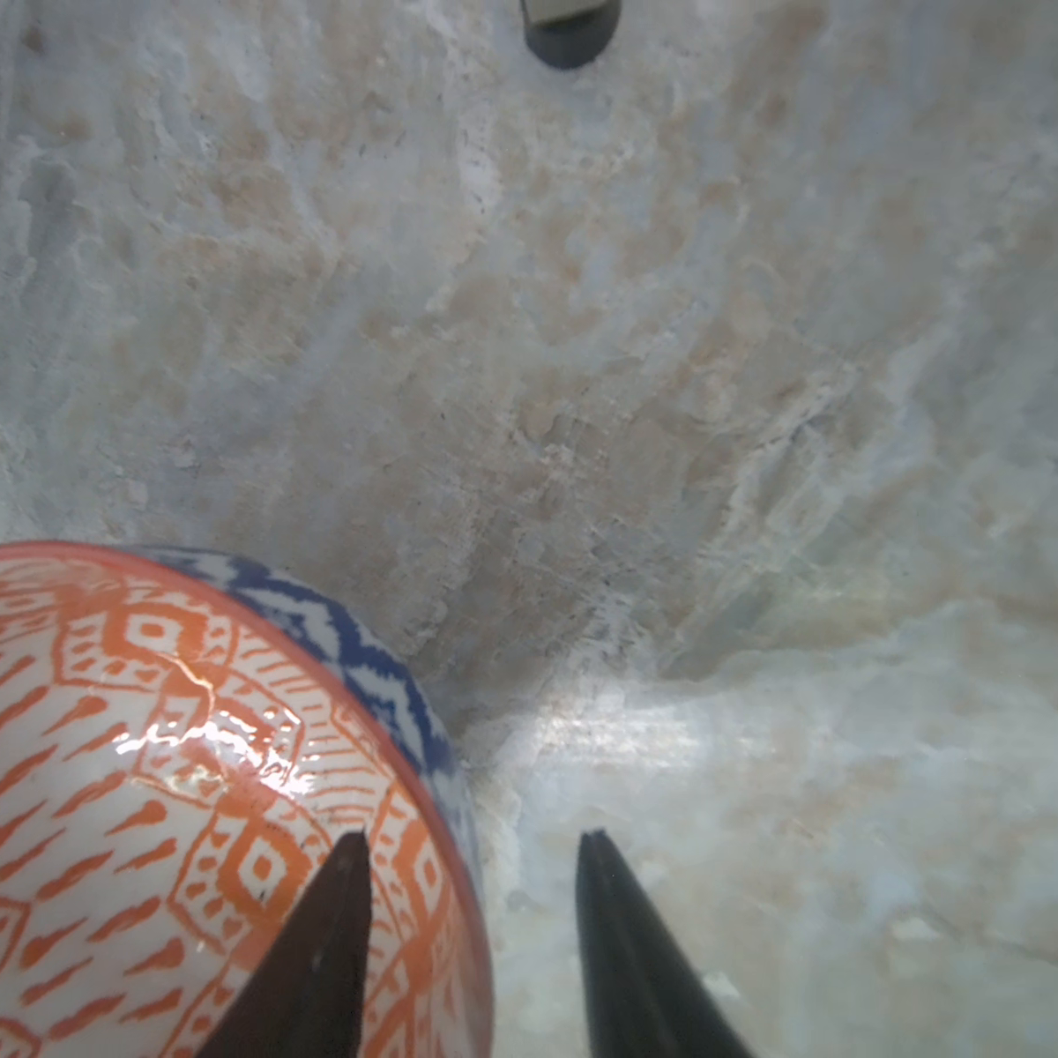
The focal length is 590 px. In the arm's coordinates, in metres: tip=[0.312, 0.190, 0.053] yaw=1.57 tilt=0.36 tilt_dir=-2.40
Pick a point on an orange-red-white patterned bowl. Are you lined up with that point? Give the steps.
Orange-red-white patterned bowl: pixel (110, 787)
Where the gripper would land: (511, 730)
Error right in the image ≈ -0.085 m
Error up in the image ≈ -0.010 m
Image right, in the arm's axes = (cos(yaw), sin(yaw)) = (cos(1.57), sin(1.57)) = (0.001, 1.000)
Image up, in the arm's axes = (-sin(yaw), cos(yaw)) = (-1.000, 0.001)
Move = error right · image right + error up · image up = -0.085 · (0.001, 1.000) + (-0.010) · (-1.000, 0.001) = (0.010, -0.085) m
Target = tip + move = (0.312, 0.190) + (0.010, -0.085) = (0.322, 0.105) m
Length of the move = √(0.010² + (-0.085)²) = 0.086 m
Lined up (within 0.02 m)? 0.086 ≥ 0.02, so no
